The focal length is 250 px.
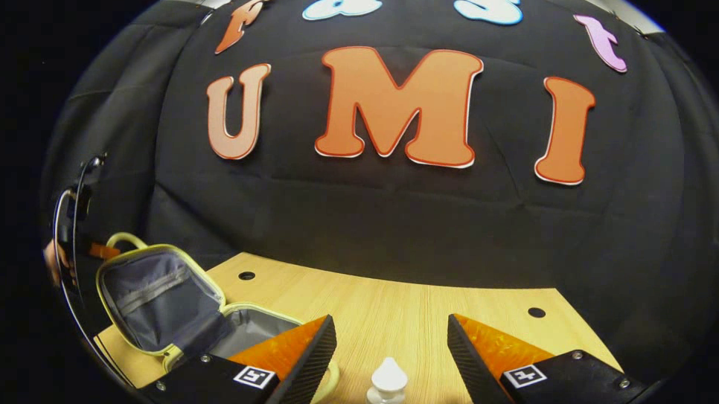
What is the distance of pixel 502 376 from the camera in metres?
0.057

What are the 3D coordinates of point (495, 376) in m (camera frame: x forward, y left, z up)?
(0.061, -0.053, -0.077)

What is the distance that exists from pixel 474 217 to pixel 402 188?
172mm

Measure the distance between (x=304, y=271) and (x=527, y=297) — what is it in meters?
0.652

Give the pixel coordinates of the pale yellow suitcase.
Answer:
(159,297)

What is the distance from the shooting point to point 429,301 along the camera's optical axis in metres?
0.534

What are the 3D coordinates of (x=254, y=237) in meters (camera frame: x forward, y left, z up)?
(0.684, 0.319, -0.112)

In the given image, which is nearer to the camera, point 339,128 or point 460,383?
point 460,383

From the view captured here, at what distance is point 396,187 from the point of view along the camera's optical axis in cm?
50.8

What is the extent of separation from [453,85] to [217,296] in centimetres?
65.6

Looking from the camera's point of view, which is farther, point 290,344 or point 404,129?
point 404,129

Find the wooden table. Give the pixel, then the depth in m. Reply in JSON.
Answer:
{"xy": [386, 297], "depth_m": 0.556}

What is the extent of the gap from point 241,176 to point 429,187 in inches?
18.83

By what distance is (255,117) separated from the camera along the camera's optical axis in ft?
1.744

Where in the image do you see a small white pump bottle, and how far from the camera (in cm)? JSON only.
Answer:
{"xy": [384, 392], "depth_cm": 15.7}

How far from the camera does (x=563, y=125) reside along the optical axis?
1.173ft

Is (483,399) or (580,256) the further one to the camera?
(580,256)

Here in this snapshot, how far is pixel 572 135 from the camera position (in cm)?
35.7

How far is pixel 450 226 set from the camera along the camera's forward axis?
1.673 ft

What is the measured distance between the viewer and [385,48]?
0.409m
